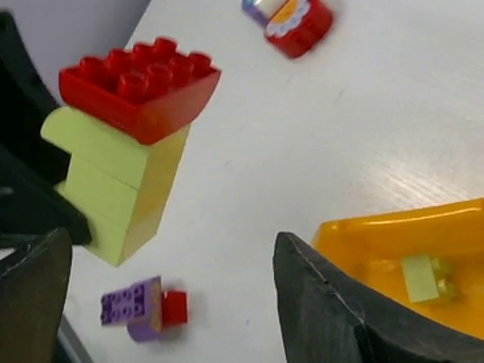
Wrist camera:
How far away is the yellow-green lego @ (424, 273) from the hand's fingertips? 10.2 inches
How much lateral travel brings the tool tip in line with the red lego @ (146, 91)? 0.3 inches left
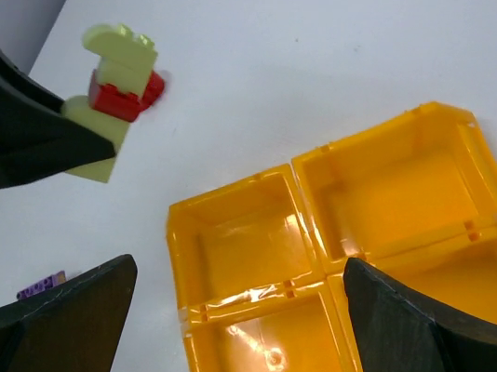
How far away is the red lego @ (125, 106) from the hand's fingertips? 7.4 inches
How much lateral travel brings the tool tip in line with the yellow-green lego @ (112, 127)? 4.1 inches left
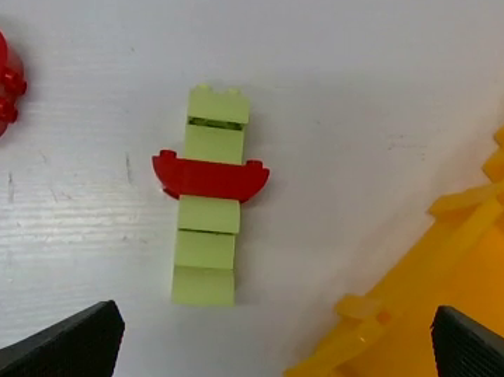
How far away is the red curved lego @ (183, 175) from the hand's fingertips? 6.5 inches
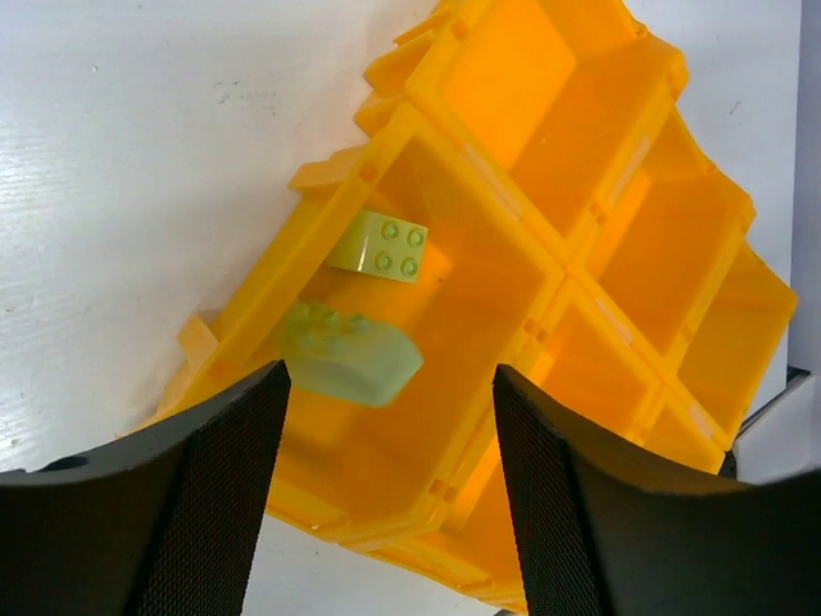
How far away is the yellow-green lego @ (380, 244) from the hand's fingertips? 4.7 inches
